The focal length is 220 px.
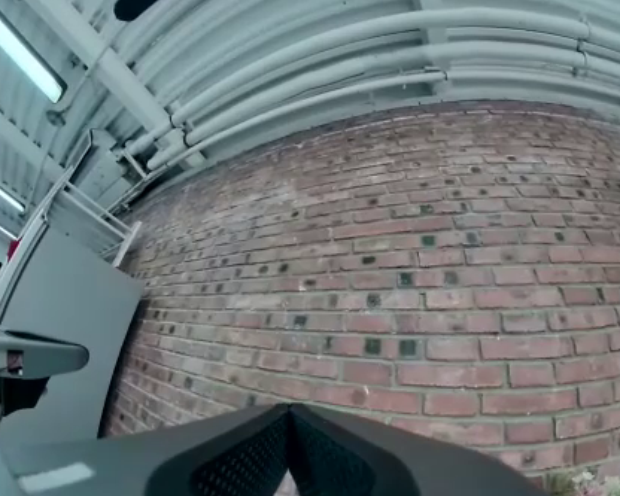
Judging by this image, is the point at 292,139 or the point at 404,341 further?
the point at 292,139

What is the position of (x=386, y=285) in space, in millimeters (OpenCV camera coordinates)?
(195, 90, 551)

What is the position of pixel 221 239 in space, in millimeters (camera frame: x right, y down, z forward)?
(-384, -47, 943)

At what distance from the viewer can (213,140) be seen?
132.8cm

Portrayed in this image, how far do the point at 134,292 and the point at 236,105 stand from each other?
115.9cm

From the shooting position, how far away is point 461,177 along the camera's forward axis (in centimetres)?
67.6

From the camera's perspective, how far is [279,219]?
33.89 inches

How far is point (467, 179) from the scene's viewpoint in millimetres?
663

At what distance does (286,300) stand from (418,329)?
0.357 metres

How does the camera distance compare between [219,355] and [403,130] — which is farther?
[403,130]

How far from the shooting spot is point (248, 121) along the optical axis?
1227 mm

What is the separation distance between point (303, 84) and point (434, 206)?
2.930 feet

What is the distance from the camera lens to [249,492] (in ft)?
0.178

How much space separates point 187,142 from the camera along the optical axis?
135.8cm

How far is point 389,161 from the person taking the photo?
2.755 ft

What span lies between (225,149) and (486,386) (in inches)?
71.41

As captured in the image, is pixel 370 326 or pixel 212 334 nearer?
pixel 370 326

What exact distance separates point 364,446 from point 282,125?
1528 mm

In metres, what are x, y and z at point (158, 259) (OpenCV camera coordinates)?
(-0.832, 0.039, 1.090)

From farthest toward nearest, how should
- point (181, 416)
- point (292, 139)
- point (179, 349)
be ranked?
1. point (292, 139)
2. point (179, 349)
3. point (181, 416)

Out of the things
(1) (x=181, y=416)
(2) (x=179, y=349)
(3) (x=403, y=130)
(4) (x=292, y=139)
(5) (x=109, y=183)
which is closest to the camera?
(1) (x=181, y=416)

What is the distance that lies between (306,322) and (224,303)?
12.56 inches

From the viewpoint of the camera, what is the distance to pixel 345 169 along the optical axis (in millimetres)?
905
